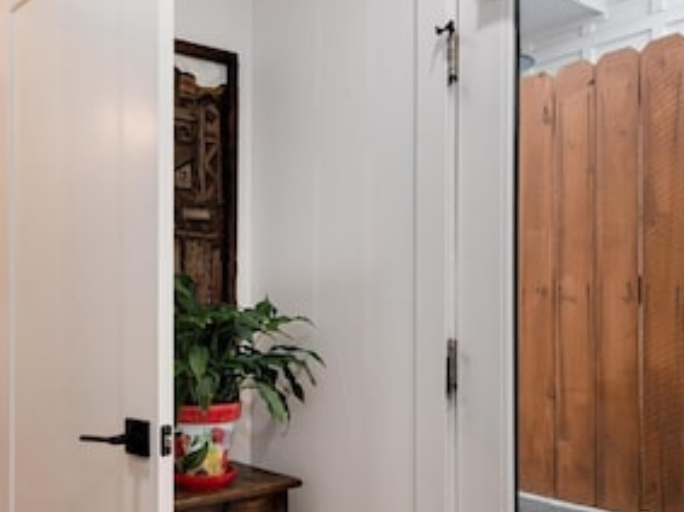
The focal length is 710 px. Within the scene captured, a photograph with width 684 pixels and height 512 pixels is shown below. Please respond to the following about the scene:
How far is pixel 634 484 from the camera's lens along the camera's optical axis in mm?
1718

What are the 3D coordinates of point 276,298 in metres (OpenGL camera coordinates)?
(-0.23, -0.15, -2.42)

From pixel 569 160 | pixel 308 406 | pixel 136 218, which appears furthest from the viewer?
pixel 308 406

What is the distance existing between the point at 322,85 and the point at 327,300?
2.20ft

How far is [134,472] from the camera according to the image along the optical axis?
138 cm

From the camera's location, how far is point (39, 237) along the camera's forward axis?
1671 millimetres

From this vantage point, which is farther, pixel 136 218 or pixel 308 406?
pixel 308 406

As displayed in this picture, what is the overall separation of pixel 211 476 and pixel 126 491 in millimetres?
606

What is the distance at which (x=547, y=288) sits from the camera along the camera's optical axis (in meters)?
1.86

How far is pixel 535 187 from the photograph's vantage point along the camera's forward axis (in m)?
1.89

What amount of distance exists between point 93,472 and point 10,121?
3.15ft

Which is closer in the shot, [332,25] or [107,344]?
[107,344]

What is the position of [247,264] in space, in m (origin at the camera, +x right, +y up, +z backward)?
(-0.34, -0.03, -2.50)

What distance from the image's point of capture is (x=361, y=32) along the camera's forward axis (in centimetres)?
220

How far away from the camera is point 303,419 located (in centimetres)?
229

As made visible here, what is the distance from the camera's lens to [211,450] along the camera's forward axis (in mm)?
1968

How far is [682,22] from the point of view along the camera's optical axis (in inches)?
66.3

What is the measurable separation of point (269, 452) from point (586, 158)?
1.32 metres

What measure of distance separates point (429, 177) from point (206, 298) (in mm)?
844

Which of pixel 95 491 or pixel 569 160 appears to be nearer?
pixel 95 491

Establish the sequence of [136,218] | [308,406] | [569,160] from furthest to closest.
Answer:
1. [308,406]
2. [569,160]
3. [136,218]

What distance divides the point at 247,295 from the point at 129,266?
110cm

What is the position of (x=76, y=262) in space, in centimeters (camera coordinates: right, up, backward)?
(-61, -1, -155)
